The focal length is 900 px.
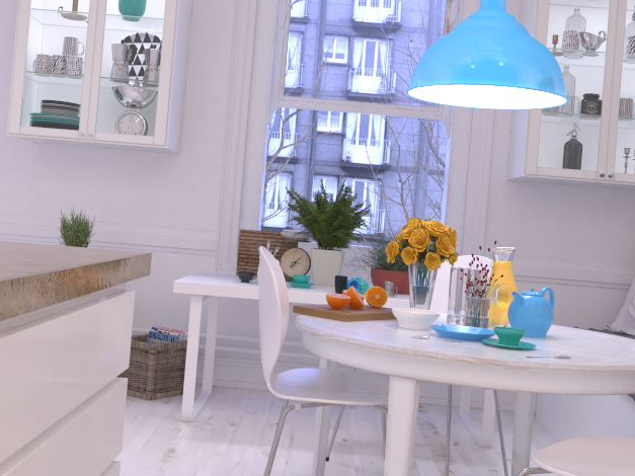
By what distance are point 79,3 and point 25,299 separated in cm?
377

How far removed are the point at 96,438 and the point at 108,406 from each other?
0.08 m

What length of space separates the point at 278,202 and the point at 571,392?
20.1 ft

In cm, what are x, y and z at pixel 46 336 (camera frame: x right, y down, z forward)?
(-35, 13, 116)

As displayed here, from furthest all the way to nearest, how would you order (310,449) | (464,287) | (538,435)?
(538,435)
(310,449)
(464,287)

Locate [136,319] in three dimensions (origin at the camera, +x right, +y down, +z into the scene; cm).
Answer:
(-99, 45, 494)

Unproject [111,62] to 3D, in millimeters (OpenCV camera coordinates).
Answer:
(-1043, -891, 4515)

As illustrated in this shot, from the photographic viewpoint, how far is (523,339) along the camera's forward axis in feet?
8.82

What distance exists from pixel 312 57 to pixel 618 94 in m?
1.66

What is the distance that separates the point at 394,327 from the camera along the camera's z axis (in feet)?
8.96

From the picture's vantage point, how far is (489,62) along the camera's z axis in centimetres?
290

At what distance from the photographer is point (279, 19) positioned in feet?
16.5

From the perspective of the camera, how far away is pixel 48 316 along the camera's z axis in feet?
3.99

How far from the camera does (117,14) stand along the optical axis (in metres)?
4.51

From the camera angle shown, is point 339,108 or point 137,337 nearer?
point 137,337

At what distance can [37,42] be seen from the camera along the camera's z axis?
4.52 m

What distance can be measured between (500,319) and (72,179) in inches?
111

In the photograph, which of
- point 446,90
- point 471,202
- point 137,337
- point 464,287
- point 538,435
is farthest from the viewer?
point 471,202

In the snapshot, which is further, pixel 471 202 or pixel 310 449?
pixel 471 202

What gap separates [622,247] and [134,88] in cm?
274

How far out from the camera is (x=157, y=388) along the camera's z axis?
4.41 m

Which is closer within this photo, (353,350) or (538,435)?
(353,350)

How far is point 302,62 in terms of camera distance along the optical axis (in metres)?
5.05
